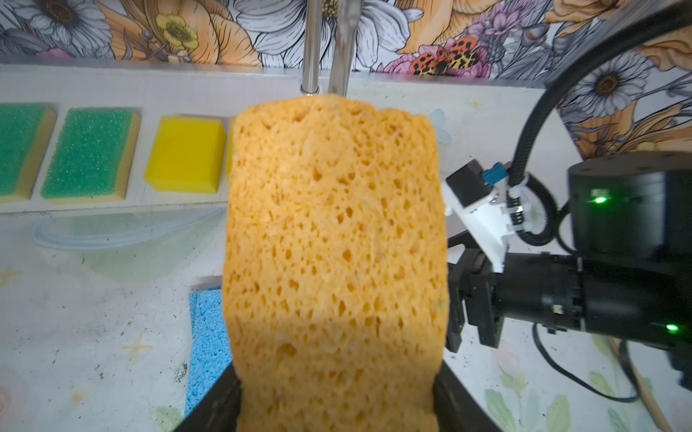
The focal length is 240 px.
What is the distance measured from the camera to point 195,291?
32.2 cm

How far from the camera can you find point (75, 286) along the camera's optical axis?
1.003ft

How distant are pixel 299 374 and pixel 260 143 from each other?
0.06m

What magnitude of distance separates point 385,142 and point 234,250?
0.05 m

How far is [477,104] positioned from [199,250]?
23.42 inches

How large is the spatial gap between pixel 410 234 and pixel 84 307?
41.7 centimetres

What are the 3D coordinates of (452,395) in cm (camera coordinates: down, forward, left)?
(4.4, 6.1, -2.9)

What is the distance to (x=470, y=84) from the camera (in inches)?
22.08

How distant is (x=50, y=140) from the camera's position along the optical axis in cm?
30.4

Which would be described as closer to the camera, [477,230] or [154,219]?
[477,230]

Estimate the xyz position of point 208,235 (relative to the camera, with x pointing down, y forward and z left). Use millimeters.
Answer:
(38, 351, 185)

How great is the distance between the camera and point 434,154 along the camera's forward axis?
2.96 inches

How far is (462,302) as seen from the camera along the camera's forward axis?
0.696 feet

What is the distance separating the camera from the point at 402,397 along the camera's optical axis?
67 millimetres

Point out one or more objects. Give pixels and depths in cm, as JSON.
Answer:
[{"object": "held orange sponge", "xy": [337, 224], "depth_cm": 6.9}]

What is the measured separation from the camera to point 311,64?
1.137 feet

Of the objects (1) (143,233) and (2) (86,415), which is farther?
(1) (143,233)
